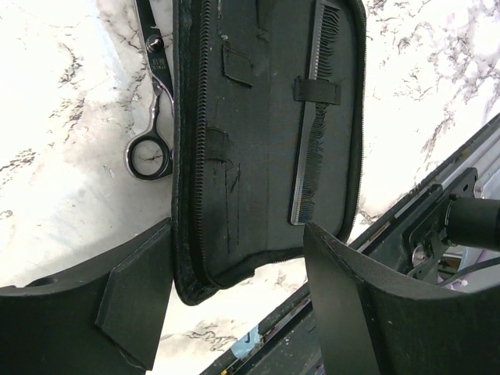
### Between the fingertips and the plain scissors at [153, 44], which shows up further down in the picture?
the fingertips

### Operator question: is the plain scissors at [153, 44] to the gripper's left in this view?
yep

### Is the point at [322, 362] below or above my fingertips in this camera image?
below

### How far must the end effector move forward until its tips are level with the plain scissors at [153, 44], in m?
about 0.091 meters

